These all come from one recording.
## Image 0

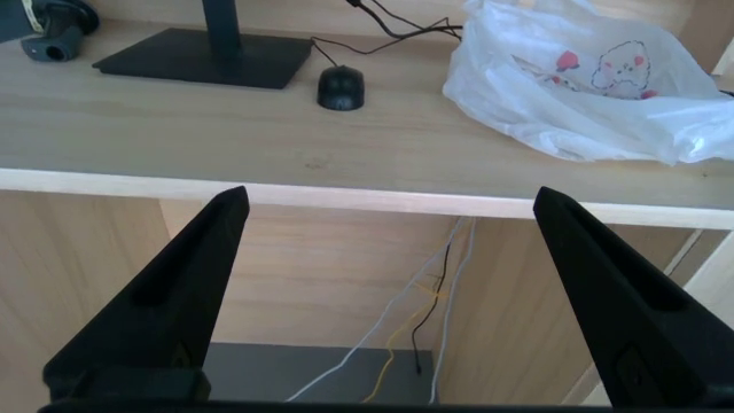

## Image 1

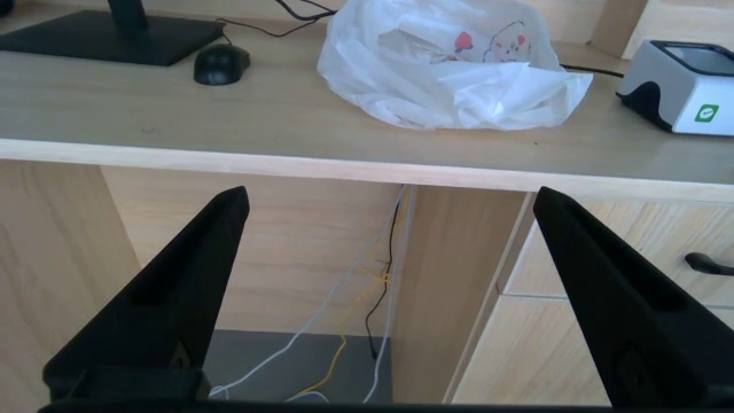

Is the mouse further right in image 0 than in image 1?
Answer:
yes
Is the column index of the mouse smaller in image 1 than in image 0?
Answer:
yes
